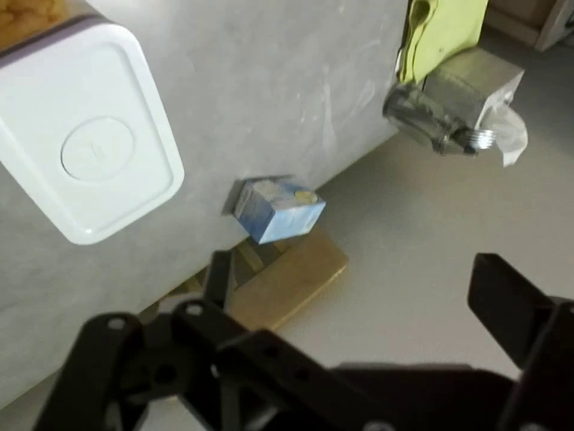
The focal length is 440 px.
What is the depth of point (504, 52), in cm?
113.4
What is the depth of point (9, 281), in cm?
54.2
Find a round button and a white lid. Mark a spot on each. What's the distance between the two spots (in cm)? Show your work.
Round button: pixel (96, 151), depth ≈ 29.6 cm
White lid: pixel (67, 115), depth ≈ 26.7 cm
Offset in the image plane ≈ 1.8 cm
Depth offset = 29.6 - 26.7 = 2.9 cm
Total distance = √(offset in the image plane² + depth offset²) = √(1.8² + 2.9²) = 3.4 cm
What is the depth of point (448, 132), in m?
0.772
